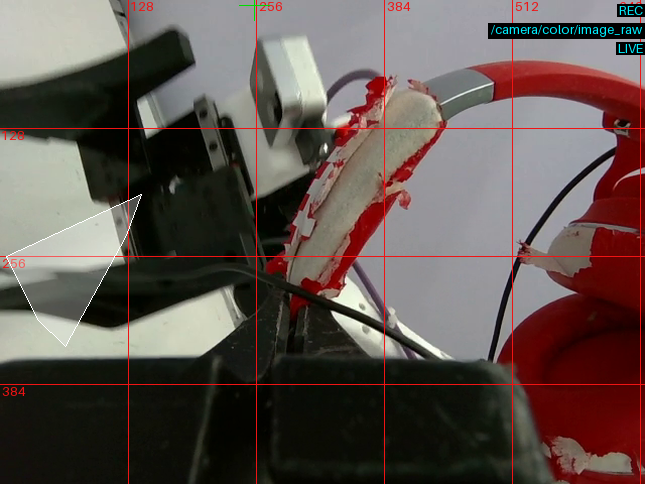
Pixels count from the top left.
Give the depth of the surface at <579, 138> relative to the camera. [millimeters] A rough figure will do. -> 513 mm
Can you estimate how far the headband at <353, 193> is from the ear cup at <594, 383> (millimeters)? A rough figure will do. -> 123 mm
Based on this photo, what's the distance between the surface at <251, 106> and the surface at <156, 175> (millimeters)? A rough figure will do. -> 73 mm
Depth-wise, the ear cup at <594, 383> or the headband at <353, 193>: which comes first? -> the headband
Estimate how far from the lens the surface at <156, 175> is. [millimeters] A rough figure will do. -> 236 mm
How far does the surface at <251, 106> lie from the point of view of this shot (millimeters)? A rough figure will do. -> 215 mm
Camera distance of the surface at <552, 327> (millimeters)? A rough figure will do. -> 164 mm
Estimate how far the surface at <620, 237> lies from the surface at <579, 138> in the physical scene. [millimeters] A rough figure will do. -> 468 mm
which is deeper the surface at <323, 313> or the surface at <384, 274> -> the surface at <384, 274>
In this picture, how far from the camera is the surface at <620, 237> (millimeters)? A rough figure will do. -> 136 mm
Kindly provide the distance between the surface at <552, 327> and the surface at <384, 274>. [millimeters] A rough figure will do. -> 490 mm
